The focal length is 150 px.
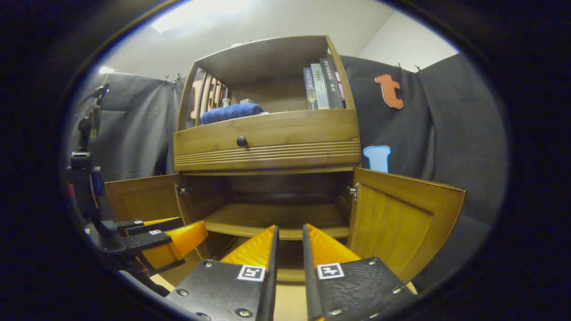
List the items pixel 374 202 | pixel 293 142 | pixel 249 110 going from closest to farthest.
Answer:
pixel 374 202, pixel 293 142, pixel 249 110

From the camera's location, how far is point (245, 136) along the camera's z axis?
322 millimetres

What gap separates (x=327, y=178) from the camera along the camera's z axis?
0.654 meters

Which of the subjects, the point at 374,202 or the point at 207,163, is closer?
the point at 374,202

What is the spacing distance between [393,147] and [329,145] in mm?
593

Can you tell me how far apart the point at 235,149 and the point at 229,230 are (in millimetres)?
295

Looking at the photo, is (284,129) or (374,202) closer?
(374,202)

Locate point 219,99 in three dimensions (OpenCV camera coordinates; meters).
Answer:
(-0.313, -0.333, 0.597)

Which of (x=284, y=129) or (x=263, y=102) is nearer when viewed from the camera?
(x=284, y=129)

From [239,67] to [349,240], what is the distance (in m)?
0.810

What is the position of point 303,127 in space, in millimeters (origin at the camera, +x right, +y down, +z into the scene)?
(38, -79, 300)

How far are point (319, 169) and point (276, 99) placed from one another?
47.6 cm

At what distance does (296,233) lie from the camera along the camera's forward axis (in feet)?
1.292

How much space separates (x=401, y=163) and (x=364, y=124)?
0.326 meters

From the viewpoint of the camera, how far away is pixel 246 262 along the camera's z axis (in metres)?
0.074

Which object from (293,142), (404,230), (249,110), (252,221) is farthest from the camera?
(252,221)

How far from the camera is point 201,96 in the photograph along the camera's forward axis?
493 millimetres

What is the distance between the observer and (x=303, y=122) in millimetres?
300

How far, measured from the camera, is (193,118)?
2.319ft

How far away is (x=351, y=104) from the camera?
0.308 meters

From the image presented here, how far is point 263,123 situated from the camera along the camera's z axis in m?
0.313

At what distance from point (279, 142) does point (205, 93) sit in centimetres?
51.4

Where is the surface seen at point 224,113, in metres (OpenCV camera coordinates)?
(-0.167, -0.146, 0.359)
